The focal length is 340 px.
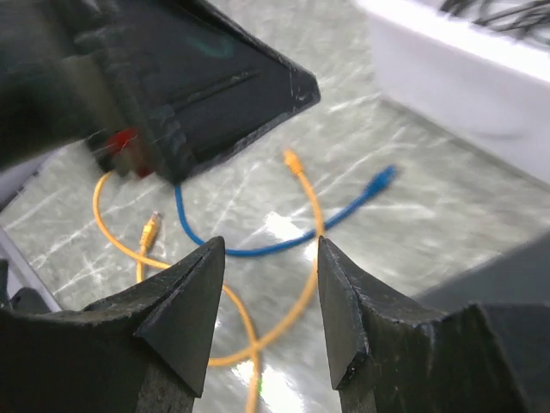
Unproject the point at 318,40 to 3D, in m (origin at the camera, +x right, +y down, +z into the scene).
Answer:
(0.049, -0.220, 0.450)

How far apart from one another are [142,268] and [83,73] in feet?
0.975

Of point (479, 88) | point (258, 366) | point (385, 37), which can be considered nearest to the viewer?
point (479, 88)

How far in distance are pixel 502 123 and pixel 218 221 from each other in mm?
280

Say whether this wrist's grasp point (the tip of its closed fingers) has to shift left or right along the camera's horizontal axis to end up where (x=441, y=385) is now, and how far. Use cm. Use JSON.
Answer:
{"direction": "right", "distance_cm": 2.4}

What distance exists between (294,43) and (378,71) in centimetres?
16.6

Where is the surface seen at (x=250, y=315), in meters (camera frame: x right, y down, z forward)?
(-0.030, 0.106, 0.324)

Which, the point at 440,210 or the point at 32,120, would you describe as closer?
the point at 32,120

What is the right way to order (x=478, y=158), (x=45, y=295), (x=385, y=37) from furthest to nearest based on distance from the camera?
1. (x=45, y=295)
2. (x=478, y=158)
3. (x=385, y=37)

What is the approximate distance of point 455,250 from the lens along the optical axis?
0.301 m

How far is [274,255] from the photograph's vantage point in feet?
1.121

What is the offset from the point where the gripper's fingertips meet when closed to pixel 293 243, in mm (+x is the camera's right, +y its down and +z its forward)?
(17, 21, 190)

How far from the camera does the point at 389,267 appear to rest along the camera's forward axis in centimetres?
30.9

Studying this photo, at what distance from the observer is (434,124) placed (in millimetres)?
343

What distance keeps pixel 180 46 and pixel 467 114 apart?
0.261 m

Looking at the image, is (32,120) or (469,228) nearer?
(32,120)

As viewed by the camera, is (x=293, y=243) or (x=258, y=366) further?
(x=293, y=243)

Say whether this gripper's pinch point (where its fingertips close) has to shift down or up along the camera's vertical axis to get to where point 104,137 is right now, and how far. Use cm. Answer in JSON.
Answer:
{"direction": "up", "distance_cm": 4.3}

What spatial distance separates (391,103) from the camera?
0.381 metres

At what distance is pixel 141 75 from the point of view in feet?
0.323

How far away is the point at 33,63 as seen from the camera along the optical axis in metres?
0.109

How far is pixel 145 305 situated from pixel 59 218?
44.3 centimetres

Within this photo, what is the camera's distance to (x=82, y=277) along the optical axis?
15.34 inches

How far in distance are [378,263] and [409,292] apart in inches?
1.41

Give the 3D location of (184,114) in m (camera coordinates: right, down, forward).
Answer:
(-0.034, -0.031, 0.117)

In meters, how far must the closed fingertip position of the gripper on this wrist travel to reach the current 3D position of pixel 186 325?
0.062

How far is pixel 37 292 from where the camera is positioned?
396 mm
